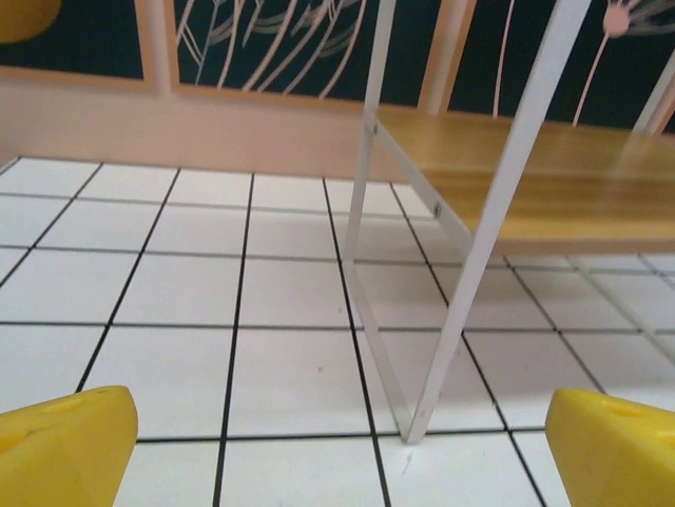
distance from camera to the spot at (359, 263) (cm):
44.4
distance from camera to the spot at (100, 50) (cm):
48.1
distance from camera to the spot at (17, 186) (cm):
48.0
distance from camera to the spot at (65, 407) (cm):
7.9
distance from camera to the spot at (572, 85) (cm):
57.3
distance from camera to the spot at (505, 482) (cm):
26.7
